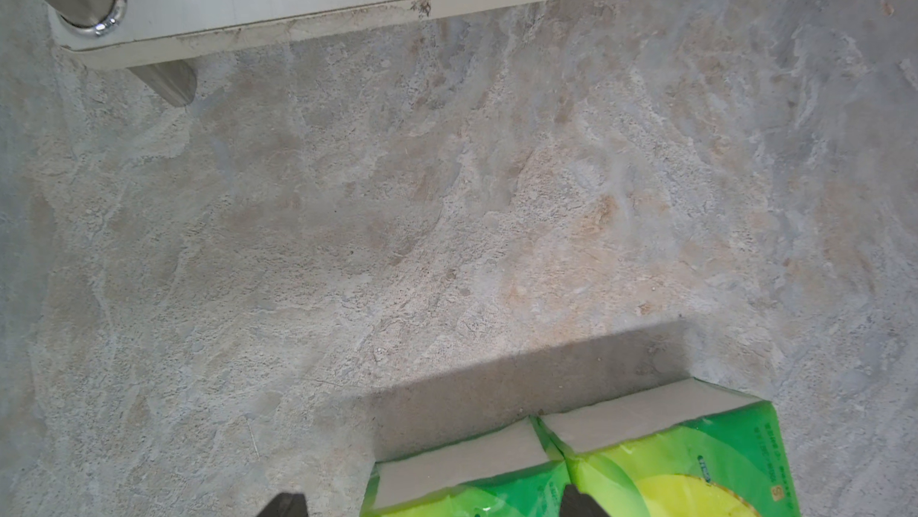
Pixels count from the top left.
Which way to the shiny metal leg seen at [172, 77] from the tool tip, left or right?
Left.
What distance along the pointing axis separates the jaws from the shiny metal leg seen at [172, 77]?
Approx. 18.3 centimeters.
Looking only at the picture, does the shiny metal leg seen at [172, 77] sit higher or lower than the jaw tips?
Higher.
